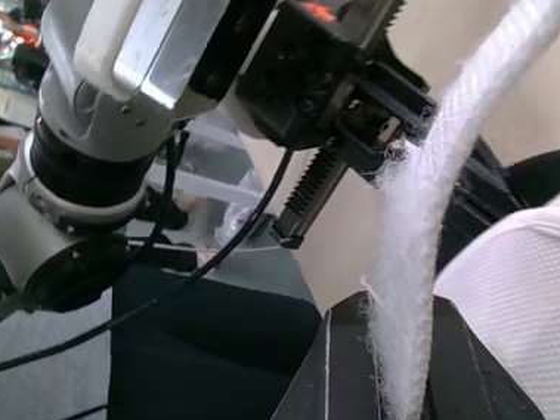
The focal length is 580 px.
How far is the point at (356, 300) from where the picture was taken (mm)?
82 mm.
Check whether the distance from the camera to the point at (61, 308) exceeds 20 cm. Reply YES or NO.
YES.
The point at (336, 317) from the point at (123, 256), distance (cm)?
27 cm.
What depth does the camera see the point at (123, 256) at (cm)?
33 cm.
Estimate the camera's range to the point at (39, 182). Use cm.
29 cm.
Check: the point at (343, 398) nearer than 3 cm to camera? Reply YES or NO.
NO.
